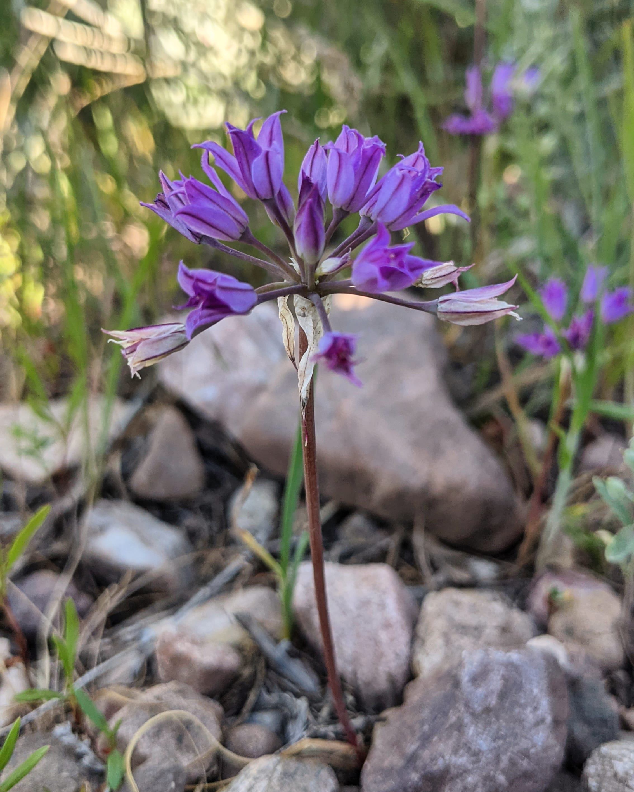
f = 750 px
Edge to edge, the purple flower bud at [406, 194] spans 11 mm.
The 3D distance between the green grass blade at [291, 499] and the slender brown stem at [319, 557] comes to 31 mm.
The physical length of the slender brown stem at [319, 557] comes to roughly 81 mm.
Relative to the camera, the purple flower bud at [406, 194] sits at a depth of 127 mm.
